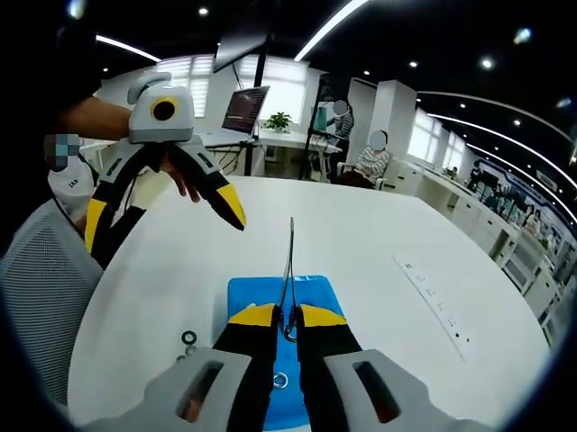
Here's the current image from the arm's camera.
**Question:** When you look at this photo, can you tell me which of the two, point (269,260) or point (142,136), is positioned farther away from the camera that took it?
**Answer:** point (269,260)

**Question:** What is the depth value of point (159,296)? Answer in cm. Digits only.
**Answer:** 20.6

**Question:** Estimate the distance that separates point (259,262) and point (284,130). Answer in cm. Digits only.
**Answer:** 297.9

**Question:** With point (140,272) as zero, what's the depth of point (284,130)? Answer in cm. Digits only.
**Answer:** 263.2

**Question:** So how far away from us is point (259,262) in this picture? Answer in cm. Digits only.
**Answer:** 31.3

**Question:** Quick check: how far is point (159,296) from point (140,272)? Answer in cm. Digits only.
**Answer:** 6.6

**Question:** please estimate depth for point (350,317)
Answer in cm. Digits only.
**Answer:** 23.9

